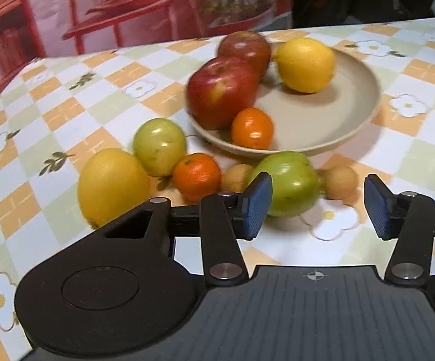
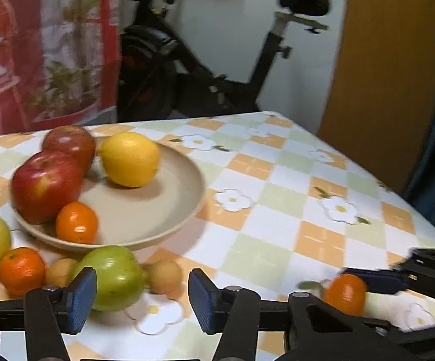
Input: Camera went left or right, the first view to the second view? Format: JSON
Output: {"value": "right"}
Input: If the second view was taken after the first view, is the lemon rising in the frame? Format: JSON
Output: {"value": "no"}
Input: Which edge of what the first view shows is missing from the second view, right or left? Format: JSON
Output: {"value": "left"}
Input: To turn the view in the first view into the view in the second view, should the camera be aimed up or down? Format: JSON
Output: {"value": "up"}
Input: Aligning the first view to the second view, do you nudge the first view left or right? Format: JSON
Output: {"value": "left"}
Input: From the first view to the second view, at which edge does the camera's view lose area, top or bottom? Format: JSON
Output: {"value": "bottom"}
